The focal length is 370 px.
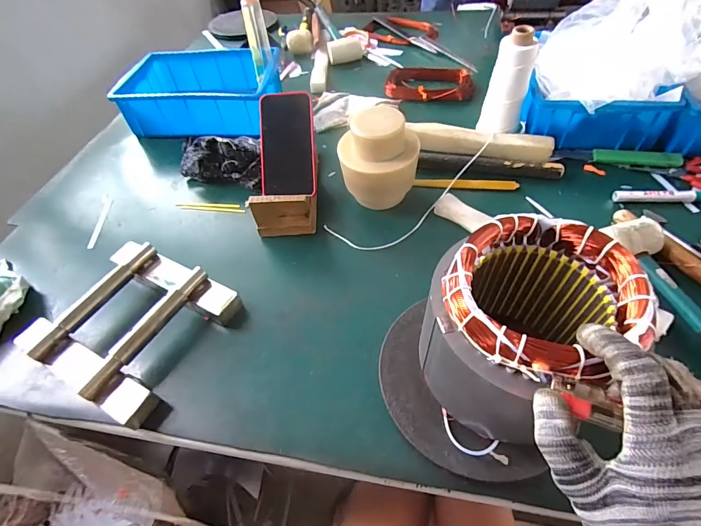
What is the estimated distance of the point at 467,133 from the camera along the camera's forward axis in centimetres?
62.0

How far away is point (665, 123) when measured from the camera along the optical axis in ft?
1.825

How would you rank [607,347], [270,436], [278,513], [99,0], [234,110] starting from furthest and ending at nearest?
[99,0], [278,513], [234,110], [270,436], [607,347]

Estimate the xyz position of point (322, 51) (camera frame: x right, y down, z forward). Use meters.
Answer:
(-0.067, -0.498, 0.884)

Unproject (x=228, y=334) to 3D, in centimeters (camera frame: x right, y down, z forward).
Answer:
(-15.0, 8.8, 45.6)

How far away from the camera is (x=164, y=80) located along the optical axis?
81.2 cm

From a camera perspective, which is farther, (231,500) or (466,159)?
(231,500)

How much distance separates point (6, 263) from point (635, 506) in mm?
744

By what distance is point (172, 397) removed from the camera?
406 millimetres

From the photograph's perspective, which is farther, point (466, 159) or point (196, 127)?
point (196, 127)

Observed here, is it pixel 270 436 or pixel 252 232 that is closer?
pixel 270 436

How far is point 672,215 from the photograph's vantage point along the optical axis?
20.70 inches

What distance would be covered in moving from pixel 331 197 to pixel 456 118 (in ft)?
1.116

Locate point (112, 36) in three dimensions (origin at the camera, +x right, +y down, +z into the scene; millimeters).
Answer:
(-901, -857, 1409)

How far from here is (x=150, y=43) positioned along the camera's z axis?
1.555 m

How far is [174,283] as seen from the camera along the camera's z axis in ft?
1.538

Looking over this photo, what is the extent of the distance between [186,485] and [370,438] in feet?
2.718

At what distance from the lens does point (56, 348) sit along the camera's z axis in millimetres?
417

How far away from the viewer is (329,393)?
39.9cm

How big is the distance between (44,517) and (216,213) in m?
0.742

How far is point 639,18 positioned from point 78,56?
159.4 cm

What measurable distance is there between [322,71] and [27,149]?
3.055 feet

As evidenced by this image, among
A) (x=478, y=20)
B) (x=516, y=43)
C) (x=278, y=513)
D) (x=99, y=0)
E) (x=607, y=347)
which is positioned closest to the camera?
(x=607, y=347)
